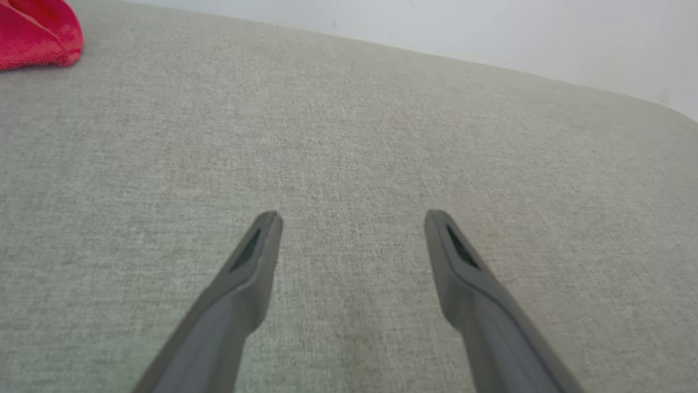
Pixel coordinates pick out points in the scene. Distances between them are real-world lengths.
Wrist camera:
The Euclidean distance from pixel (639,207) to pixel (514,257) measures 12.1 cm.
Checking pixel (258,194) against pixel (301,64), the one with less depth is pixel (258,194).
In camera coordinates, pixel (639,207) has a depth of 22.1 cm.
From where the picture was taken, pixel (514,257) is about 16.5 cm away.
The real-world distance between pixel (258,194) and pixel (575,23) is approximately 71.0 cm.
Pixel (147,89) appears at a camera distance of 17.7 cm.
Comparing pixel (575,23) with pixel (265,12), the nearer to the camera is pixel (265,12).
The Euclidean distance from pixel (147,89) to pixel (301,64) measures 10.2 cm.
